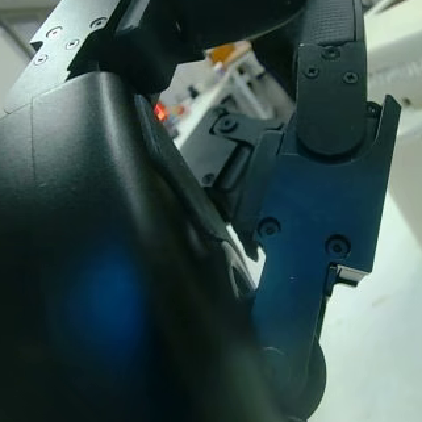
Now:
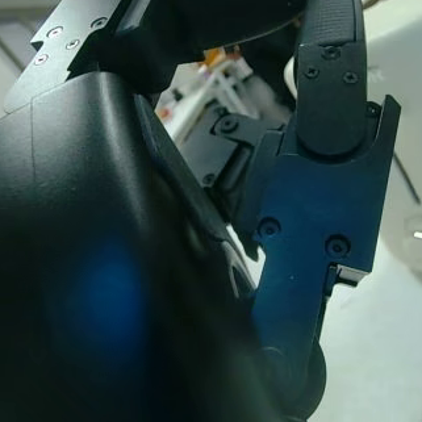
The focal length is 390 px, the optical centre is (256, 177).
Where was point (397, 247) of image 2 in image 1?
out of view
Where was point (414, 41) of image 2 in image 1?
out of view
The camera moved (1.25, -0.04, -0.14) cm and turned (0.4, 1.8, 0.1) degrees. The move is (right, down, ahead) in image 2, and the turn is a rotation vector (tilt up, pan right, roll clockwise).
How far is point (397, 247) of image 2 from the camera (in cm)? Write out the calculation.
Same point in image 1: out of view, so can't triangulate
Estimated depth ≈ 24.8 cm
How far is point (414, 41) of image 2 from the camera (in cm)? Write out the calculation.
Same point in image 1: out of view, so can't triangulate
Estimated depth ≈ 15.8 cm
